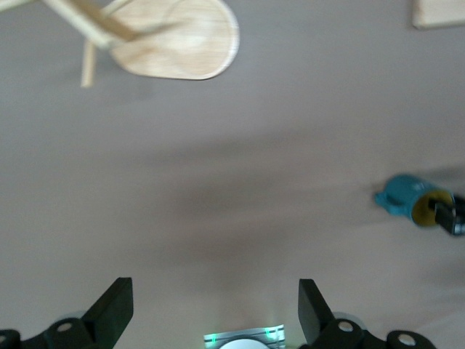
How far does the light wooden board at x=189, y=41 sit from the gripper fingertips? (Unit: m) Format: JSON
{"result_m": 0.430}
